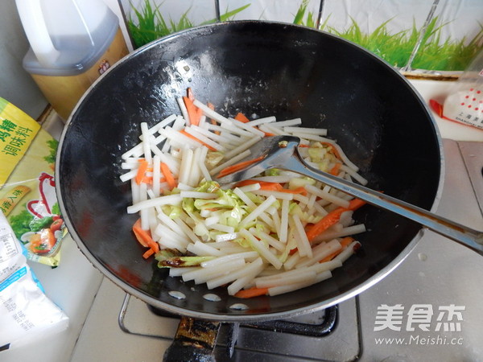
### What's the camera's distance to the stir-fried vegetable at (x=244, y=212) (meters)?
Depth: 0.419 m.

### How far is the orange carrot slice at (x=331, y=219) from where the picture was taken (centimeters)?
Roughly 41.0 cm from the viewpoint.

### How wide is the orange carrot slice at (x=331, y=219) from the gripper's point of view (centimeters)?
That'd be about 1.0 cm.

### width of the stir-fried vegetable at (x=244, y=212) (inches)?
Roughly 9.0 in.

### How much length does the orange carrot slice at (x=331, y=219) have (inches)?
2.3 in.

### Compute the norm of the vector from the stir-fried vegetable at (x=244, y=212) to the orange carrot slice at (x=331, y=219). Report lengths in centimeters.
Approximately 7.9 cm.

